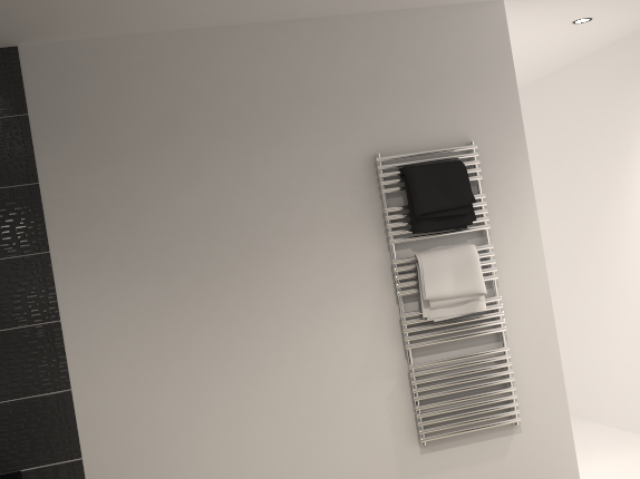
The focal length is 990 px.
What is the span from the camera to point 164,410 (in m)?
4.09

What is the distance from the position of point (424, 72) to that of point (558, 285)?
341 centimetres

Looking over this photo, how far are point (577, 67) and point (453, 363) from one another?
3.02 m

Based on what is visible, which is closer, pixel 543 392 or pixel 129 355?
pixel 129 355

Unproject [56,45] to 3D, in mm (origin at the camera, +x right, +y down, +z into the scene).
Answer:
(-1068, -790, 4078)

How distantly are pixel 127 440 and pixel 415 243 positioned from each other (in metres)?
1.47

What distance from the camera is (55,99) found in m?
4.07

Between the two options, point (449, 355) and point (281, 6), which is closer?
point (281, 6)

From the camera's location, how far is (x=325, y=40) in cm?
431

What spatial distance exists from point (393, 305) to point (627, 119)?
2562mm

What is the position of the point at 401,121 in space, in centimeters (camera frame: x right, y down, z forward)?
(36, -52, 436)

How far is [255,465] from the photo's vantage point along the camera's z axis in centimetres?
416

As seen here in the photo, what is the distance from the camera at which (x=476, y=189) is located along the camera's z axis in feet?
14.5

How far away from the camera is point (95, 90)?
410 centimetres

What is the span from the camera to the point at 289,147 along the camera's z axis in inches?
167

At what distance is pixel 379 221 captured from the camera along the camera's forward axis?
432 cm

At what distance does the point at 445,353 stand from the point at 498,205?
2.34 feet

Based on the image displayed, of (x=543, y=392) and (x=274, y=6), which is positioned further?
(x=543, y=392)

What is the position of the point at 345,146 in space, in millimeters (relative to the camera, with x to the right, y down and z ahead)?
(110, -405, 4304)

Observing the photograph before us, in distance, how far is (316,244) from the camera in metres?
4.26

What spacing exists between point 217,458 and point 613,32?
342 cm
